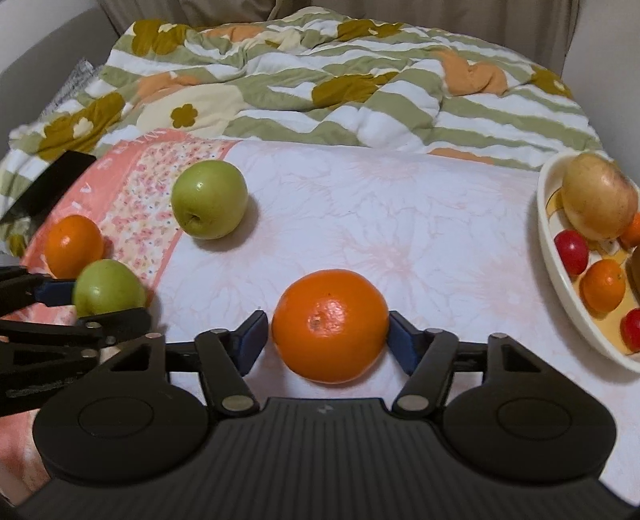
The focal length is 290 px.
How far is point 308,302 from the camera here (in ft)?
0.409

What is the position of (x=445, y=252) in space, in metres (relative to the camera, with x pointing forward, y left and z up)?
(0.190, -0.082, -0.004)

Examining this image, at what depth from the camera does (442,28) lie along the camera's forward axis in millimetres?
946

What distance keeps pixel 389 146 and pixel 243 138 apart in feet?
0.923

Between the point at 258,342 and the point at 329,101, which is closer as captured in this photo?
the point at 258,342

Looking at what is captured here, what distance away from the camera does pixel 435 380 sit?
6.6cm

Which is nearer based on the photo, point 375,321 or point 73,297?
point 375,321

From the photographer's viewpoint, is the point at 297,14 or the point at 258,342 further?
the point at 297,14

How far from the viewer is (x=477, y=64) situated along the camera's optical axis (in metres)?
0.640

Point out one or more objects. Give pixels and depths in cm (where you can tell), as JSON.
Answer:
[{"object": "yellow-red apple", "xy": [598, 201]}, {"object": "cream oval dish", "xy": [560, 288], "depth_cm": 14.2}]

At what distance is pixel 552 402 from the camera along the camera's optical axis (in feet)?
0.149

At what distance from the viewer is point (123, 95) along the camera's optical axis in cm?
67.5

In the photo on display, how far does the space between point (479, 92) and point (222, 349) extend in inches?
31.70

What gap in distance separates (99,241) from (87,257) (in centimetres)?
1.8

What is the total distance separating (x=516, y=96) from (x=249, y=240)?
2.576ft

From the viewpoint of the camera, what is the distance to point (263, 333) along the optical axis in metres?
0.128

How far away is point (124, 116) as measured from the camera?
2.228ft

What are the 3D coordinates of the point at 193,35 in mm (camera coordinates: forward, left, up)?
(728, 427, 691)
